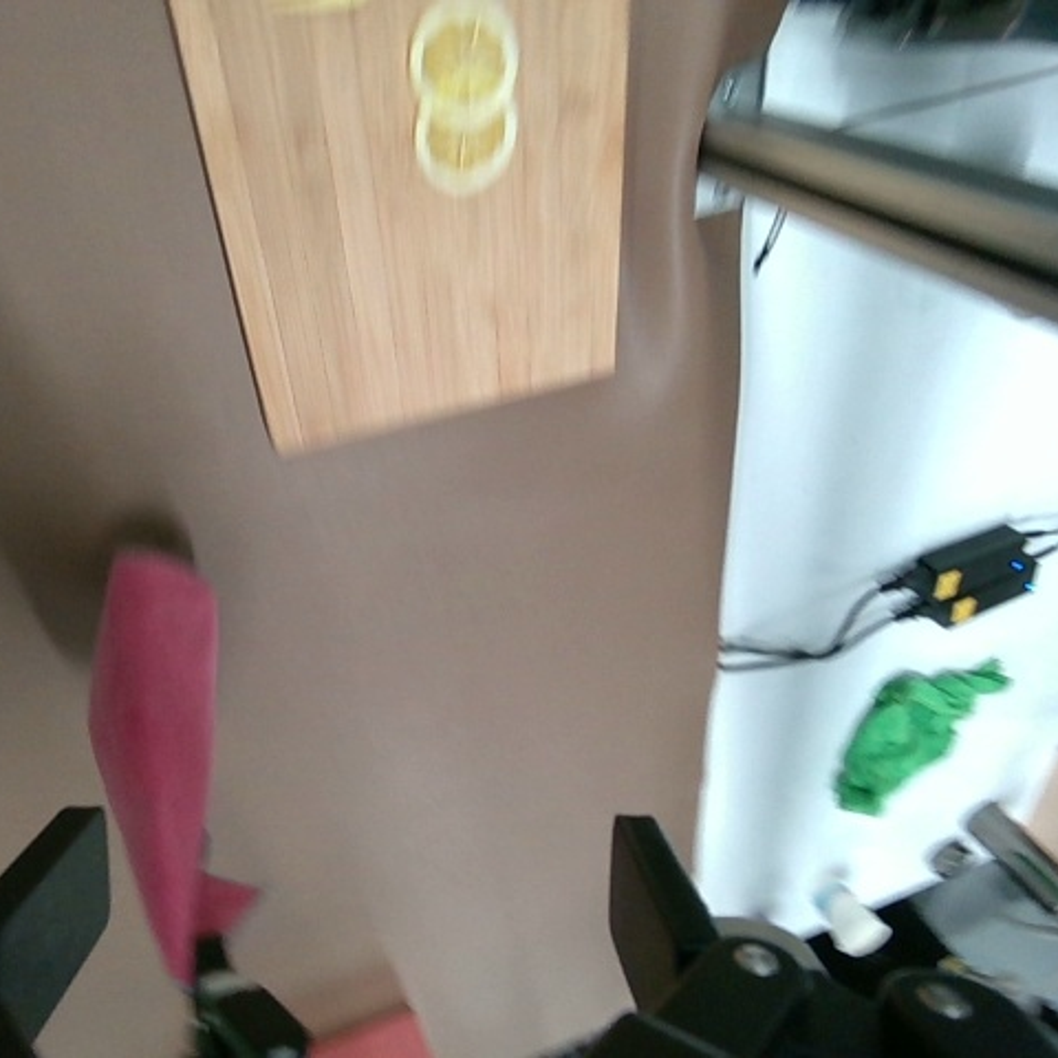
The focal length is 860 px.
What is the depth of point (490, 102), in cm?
46.6
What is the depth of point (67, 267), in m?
0.46
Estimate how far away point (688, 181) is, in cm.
53.9
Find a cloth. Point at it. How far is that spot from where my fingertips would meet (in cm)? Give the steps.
Where the fingertips would meet: at (361, 861), depth ≈ 16.4 cm
Cloth: at (904, 732), depth ≈ 100.2 cm
Ahead = object depth − fingertip depth = 100.2 − 16.4 = 83.8 cm
Right of the fingertips ≈ 58.9 cm
Down from the fingertips ≈ 16.8 cm
Straight-line distance = √(ahead² + right² + down²) = √(83.8² + 58.9² + 16.8²) = 103.8 cm
